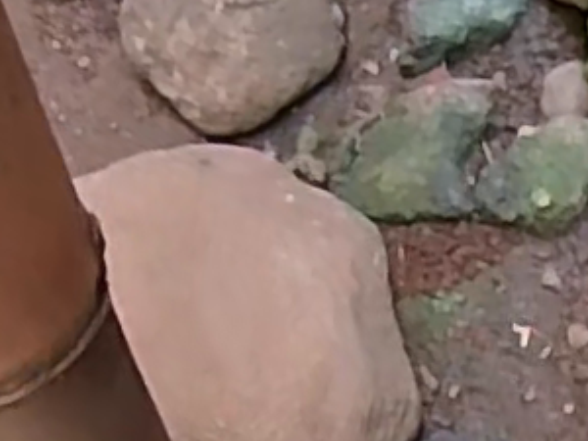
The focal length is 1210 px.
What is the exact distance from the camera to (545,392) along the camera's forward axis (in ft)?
2.162

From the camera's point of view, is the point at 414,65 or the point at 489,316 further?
the point at 414,65

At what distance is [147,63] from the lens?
2.616ft

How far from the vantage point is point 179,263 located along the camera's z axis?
0.648m

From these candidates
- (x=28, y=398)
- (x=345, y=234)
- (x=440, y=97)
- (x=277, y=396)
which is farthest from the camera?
(x=440, y=97)

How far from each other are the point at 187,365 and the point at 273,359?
45 millimetres

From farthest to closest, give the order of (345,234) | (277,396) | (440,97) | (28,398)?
(440,97), (345,234), (277,396), (28,398)

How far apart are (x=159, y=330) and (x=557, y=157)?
253 millimetres

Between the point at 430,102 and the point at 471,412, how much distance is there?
0.199 metres

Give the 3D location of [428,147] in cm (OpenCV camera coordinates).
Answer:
(8.0, -4.3, 72.5)

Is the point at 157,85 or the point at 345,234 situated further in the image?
the point at 157,85

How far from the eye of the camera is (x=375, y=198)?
2.426 ft

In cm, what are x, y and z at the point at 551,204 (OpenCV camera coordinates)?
(14.8, -0.9, 69.3)

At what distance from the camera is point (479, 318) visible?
0.690 metres

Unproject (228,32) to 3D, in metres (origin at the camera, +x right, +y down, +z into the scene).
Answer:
(-0.041, -0.116, 0.759)

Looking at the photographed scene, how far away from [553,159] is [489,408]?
15.2 centimetres

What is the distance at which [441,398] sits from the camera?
0.664 m

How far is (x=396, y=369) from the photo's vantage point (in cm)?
62.0

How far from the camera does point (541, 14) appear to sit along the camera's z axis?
0.797 m

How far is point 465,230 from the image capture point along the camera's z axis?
0.723 m

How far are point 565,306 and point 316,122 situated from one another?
0.207 meters

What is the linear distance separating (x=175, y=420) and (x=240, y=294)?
75mm

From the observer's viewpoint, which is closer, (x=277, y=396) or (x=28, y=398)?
(x=28, y=398)
